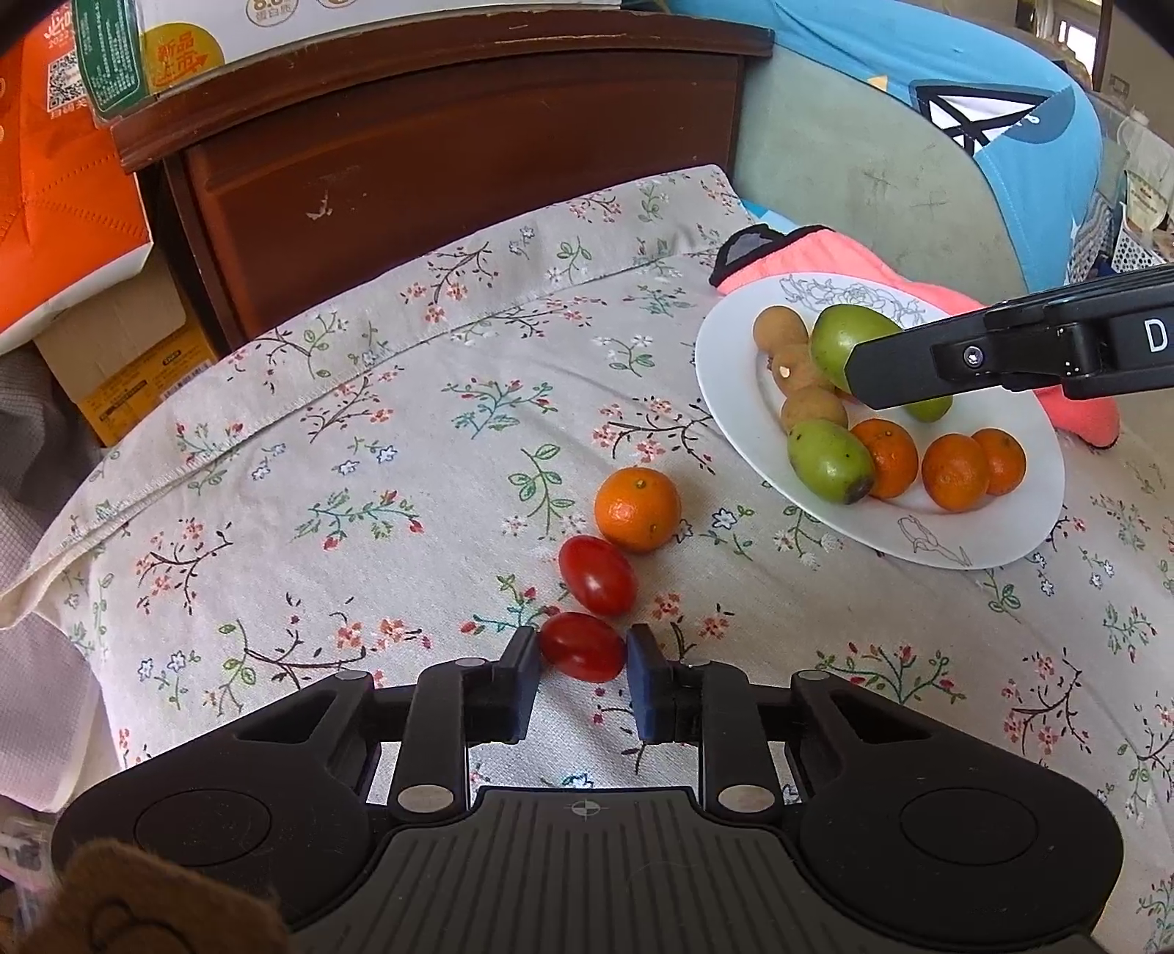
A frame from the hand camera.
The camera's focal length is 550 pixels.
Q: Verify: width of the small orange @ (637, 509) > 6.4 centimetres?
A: No
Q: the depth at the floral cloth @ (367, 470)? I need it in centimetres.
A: 22.4
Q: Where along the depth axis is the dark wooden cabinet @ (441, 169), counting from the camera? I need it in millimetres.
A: 275
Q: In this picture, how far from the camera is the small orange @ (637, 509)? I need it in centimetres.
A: 18.3
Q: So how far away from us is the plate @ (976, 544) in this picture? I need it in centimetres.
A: 18.1
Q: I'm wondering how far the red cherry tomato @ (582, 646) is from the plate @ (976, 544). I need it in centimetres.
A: 16.2
